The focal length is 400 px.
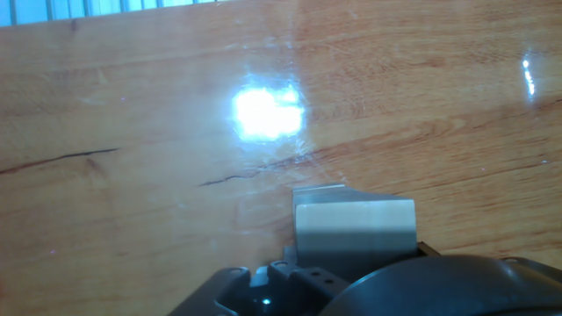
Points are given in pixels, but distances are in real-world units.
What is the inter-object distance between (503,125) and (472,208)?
11.0 centimetres

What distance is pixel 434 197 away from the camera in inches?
19.48

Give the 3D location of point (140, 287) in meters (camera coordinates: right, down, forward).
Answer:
(-0.178, 0.155, 0.484)

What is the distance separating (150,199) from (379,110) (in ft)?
0.996

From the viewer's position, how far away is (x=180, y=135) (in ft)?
1.606

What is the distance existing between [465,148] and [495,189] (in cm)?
6.2

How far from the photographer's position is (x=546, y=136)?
49.9 centimetres

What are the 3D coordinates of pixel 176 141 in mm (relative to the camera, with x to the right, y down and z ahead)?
(-135, -22, 489)

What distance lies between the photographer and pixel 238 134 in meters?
0.491

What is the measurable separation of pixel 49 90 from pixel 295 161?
31.3 centimetres

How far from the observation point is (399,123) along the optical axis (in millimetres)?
496

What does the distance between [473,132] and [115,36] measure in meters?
0.459

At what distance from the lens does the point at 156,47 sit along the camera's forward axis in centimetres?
49.1

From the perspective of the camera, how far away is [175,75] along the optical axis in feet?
1.610

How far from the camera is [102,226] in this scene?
48.5 cm

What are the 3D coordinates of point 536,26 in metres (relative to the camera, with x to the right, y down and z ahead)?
(0.316, -0.168, 0.503)

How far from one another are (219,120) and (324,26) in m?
0.175

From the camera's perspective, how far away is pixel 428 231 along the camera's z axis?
0.494 metres
